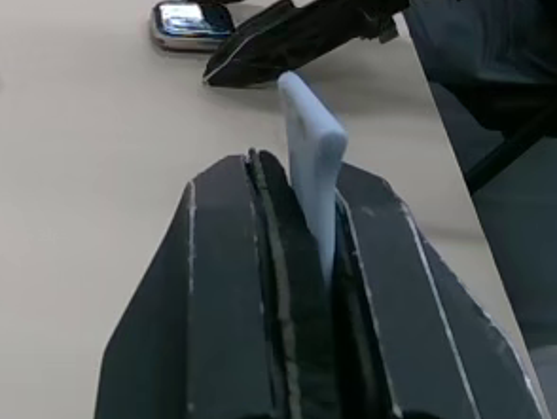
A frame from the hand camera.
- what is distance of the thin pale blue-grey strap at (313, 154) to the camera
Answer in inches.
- The thin pale blue-grey strap at (313, 154) appears at a camera distance of 3 inches.
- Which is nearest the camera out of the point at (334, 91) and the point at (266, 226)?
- From the camera's viewpoint, the closer of the point at (334, 91) and the point at (266, 226) is the point at (266, 226).
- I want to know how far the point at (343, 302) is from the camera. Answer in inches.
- From the viewpoint of this photo, the point at (343, 302) is 3 inches away.
